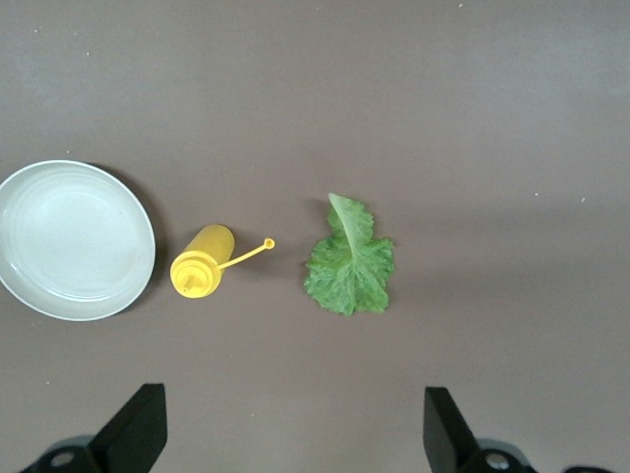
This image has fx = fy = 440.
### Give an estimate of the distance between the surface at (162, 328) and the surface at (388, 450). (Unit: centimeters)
Looks like 36.8 cm.

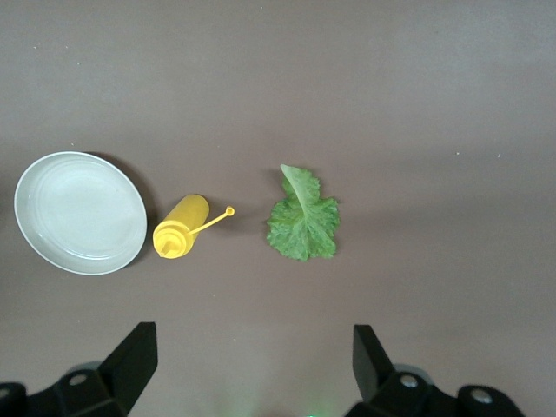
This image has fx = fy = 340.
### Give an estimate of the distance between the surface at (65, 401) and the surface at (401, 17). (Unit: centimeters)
Looks like 52.9 cm.

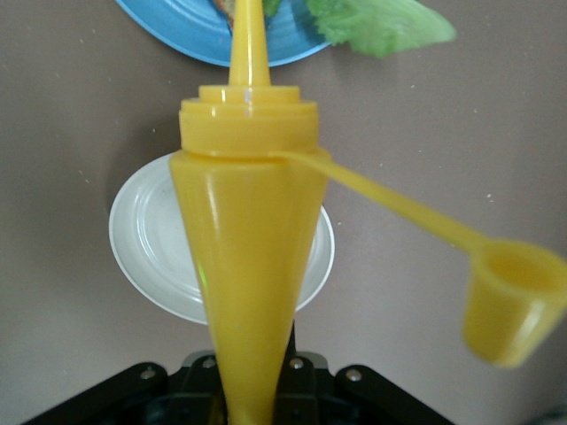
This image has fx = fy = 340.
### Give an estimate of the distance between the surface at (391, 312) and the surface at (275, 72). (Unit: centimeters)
Looks like 27.9 cm.

